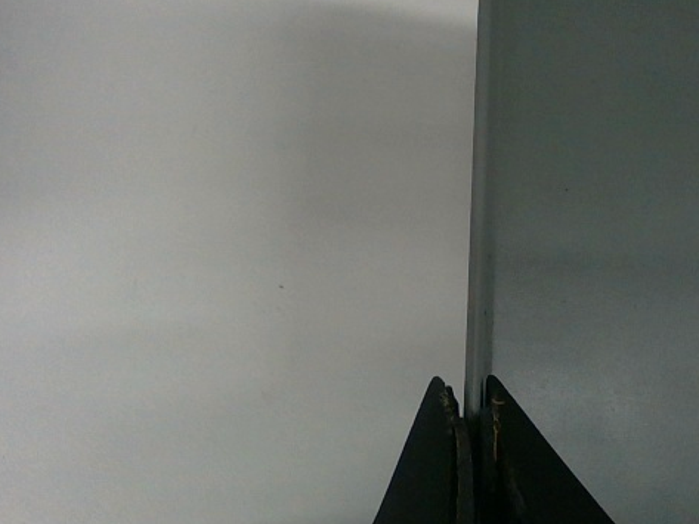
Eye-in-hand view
distance from camera to the tray located at x=658, y=195? Roughly is fine. 4 inches
Where along the depth axis is the counter located at x=185, y=266, counting from the camera? Roughly is fine. 10 inches
Going by depth from the camera, is the surface at x=127, y=480 the nearer one relative to the surface at x=386, y=33? Write 1 for yes and 0 for no. 1
What's the depth to the surface at x=577, y=262? Roughly is fine. 4 inches
Relative to the camera, is the surface at x=160, y=375 nearer than the surface at x=262, y=140? Write 1 for yes and 0 for no. 1
nearer the camera? the surface at x=396, y=9 or the surface at x=649, y=329 the surface at x=649, y=329
How far do you reckon the counter located at x=185, y=266 is from the tray located at x=658, y=195? Roughly is fine. 8 inches
